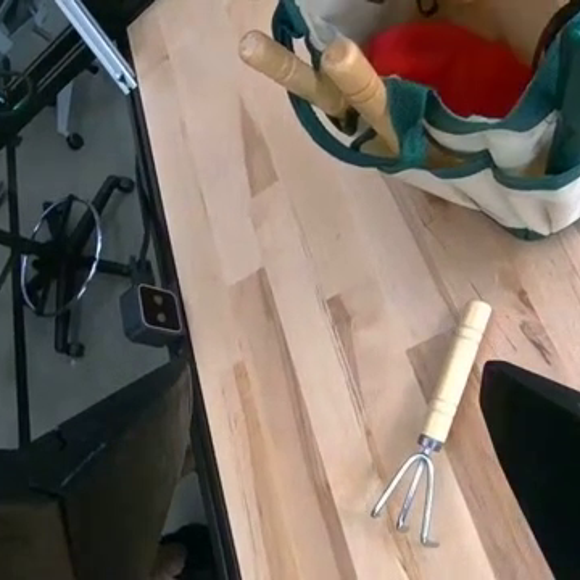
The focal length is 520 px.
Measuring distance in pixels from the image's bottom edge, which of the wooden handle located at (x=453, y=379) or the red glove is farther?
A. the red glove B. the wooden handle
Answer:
A
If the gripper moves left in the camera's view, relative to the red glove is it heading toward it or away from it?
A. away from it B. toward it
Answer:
A
